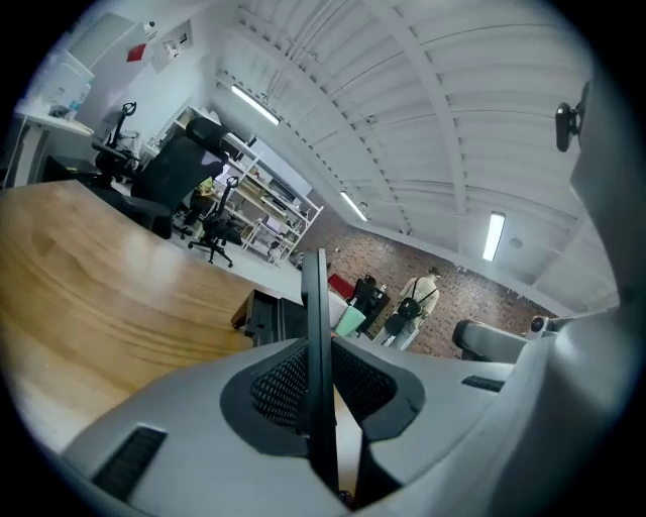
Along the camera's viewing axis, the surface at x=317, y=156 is 3.31 metres out.
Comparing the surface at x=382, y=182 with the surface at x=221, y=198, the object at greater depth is the surface at x=382, y=182.
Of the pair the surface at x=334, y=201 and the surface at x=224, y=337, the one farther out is the surface at x=334, y=201.
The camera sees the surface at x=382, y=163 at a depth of 2.32 metres.
